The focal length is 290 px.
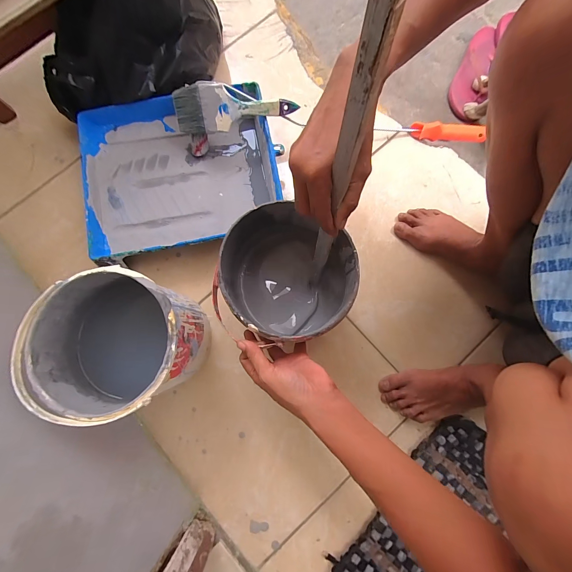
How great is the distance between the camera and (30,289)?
1.770 ft

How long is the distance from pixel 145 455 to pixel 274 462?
21.3 cm

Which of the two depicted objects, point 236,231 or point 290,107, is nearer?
point 236,231

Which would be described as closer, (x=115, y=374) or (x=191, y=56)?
(x=115, y=374)

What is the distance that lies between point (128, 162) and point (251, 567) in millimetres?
746

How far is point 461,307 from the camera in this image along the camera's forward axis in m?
0.534

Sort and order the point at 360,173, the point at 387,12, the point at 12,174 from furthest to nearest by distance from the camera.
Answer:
1. the point at 12,174
2. the point at 360,173
3. the point at 387,12

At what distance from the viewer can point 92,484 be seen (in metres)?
0.354

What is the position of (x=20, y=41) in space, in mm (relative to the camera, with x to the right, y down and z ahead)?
(-484, -446, 522)

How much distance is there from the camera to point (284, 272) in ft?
1.494

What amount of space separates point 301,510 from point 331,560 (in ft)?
0.278

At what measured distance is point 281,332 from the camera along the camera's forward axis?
0.448 meters

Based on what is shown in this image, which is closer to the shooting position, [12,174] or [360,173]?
[360,173]

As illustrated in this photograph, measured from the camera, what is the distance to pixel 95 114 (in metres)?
0.523

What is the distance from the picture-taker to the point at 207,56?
53.5 cm

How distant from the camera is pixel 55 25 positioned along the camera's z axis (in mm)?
511

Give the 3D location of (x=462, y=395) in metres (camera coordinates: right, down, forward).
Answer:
(0.287, 0.178, 0.463)

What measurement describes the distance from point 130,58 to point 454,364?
759mm

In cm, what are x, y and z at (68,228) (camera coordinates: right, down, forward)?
(-43.1, -11.4, 56.5)

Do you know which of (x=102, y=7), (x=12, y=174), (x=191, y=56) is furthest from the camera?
(x=12, y=174)

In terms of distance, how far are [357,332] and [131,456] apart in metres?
0.421

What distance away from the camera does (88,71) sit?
47.2 centimetres

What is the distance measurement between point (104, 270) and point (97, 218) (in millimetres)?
212
